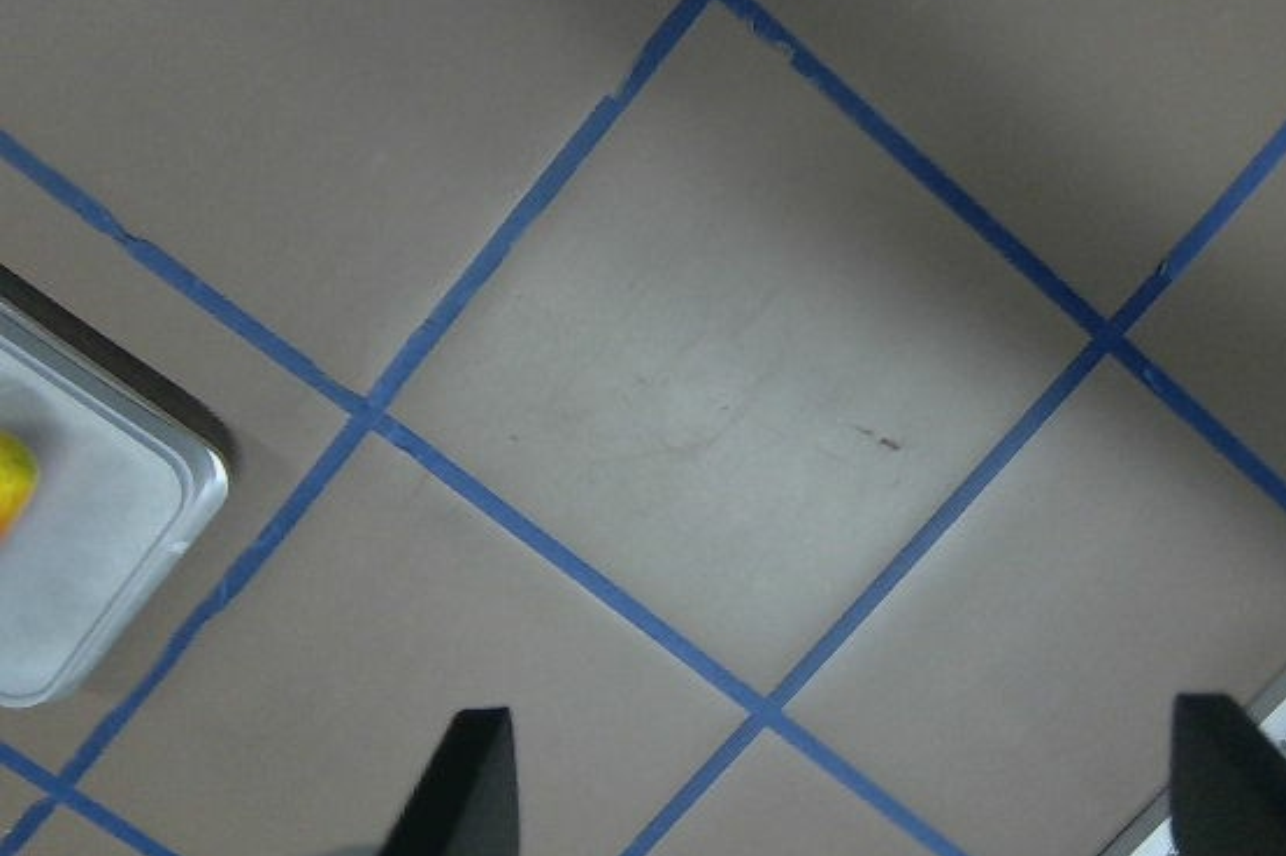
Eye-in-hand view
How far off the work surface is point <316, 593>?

0.0 cm

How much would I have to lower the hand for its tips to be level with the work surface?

32.8 cm

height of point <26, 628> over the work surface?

3.7 cm

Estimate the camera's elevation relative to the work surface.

47.2 cm

